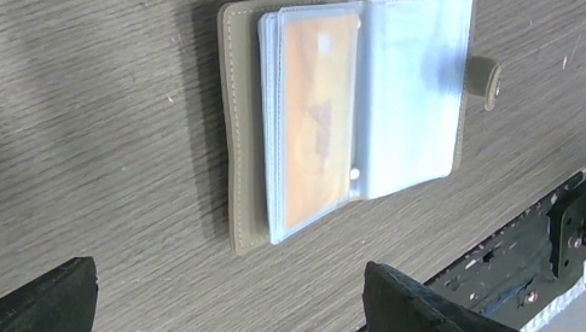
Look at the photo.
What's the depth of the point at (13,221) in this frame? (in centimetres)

17.7

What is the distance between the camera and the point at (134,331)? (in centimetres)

21.9

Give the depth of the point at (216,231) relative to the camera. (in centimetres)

23.3

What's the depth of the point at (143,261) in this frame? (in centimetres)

21.3

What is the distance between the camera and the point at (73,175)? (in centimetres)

18.7

